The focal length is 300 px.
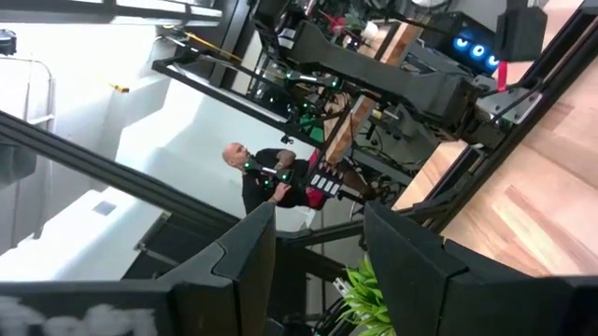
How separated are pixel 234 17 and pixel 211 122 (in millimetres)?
1611

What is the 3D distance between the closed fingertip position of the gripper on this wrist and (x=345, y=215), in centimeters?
301.8

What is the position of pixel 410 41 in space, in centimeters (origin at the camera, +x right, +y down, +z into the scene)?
(50.1, -55.1, 133.4)

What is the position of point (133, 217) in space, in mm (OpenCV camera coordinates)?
(-1984, 628, 3652)

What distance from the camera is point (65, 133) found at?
10.198 feet

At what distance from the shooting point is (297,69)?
51.3 cm

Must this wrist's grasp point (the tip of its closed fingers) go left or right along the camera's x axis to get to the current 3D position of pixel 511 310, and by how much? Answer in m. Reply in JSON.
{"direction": "right", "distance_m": 0.022}

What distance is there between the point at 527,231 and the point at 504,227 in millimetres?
35

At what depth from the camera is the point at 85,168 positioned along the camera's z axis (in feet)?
1.74

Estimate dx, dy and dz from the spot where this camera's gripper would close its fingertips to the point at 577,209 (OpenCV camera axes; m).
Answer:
(0.308, 0.031, 0.232)

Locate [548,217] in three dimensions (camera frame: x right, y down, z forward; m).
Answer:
(0.308, 0.064, 0.369)

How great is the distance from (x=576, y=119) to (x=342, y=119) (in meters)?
1.27

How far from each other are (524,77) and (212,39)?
14.825 ft

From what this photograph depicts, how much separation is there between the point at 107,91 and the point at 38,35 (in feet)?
3.54

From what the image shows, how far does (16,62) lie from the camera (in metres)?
2.33

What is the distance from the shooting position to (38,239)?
3153 millimetres

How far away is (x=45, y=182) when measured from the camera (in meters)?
3.14

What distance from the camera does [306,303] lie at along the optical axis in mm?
3199

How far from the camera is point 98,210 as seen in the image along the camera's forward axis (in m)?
3.58

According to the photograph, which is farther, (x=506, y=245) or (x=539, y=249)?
(x=506, y=245)

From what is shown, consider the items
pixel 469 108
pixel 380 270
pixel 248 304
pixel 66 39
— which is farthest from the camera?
pixel 66 39

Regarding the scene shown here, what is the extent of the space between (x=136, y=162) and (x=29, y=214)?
1.15 metres

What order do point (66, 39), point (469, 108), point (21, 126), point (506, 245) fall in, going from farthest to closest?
point (66, 39), point (21, 126), point (469, 108), point (506, 245)

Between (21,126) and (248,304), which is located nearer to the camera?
(248,304)

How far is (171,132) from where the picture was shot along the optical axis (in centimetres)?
385.6

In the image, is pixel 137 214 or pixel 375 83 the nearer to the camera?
pixel 375 83

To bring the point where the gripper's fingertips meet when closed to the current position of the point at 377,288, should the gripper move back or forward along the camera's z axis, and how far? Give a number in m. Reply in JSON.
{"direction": "forward", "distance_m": 0.298}
